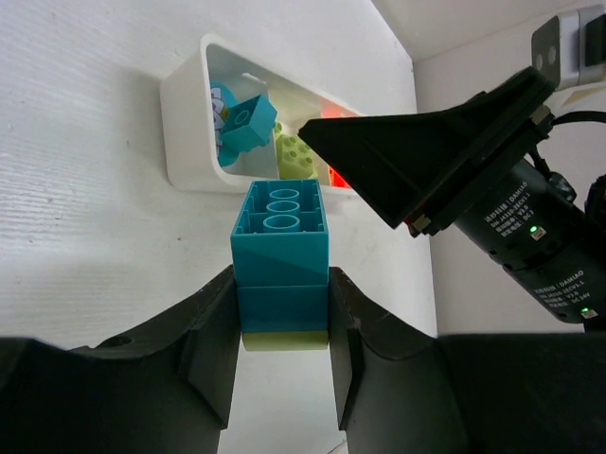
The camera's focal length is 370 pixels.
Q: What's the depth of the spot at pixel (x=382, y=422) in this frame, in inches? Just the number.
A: 2.5
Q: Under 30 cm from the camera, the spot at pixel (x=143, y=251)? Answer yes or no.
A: yes
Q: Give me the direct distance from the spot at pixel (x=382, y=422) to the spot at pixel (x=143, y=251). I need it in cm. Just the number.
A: 21.9
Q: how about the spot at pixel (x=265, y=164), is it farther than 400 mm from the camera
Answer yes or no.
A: no
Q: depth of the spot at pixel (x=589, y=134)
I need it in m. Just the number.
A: 0.688
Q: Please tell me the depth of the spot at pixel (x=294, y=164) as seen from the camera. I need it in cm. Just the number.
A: 31.0
